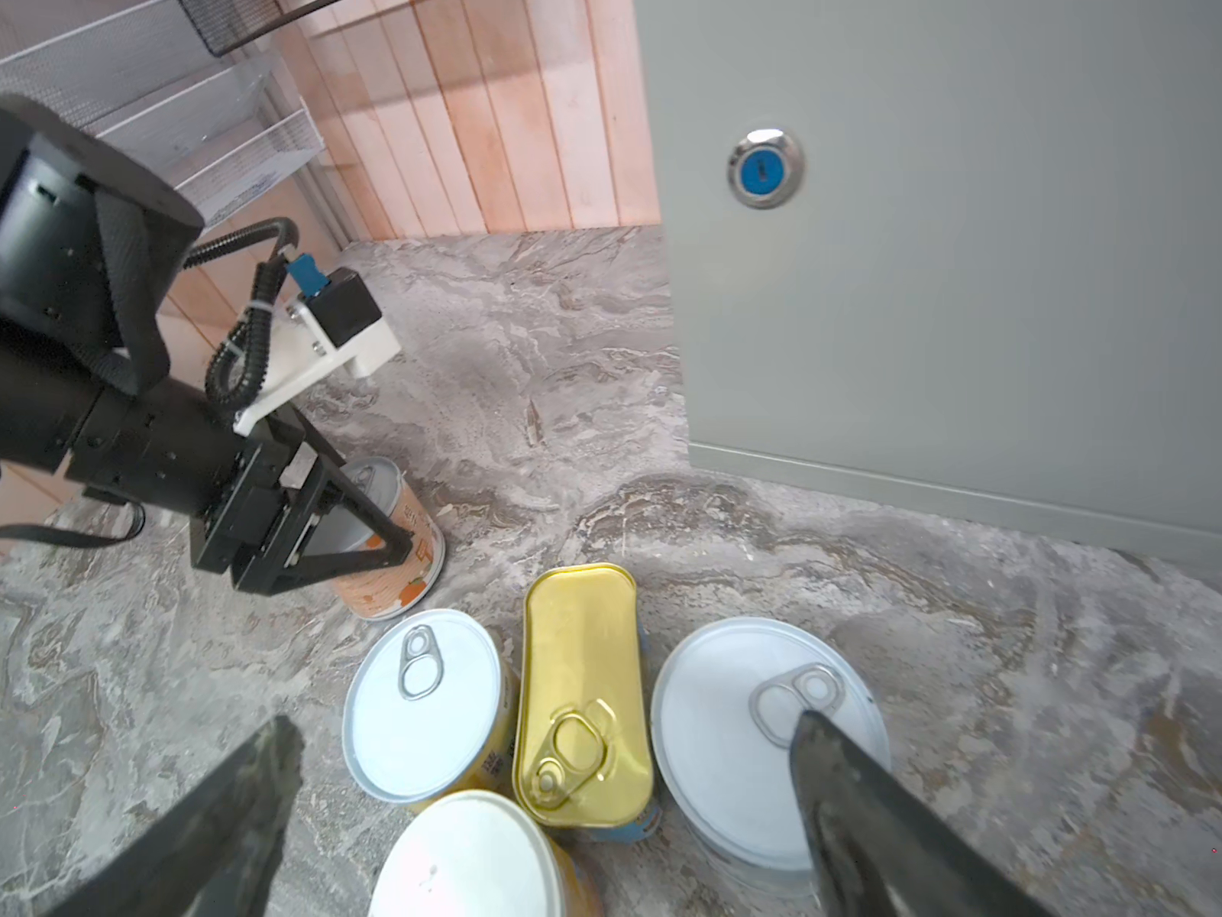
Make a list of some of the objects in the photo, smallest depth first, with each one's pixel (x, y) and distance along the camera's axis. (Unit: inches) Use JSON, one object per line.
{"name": "white-lidded tin can", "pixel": [479, 853], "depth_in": 6.5}
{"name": "white-lidded tin can", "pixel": [728, 701], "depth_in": 7.3}
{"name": "gold sardine tin", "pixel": [584, 759], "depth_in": 7.8}
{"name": "white-lidded tin can", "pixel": [430, 711], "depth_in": 8.6}
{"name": "white wire rack", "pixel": [209, 139], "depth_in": 25.2}

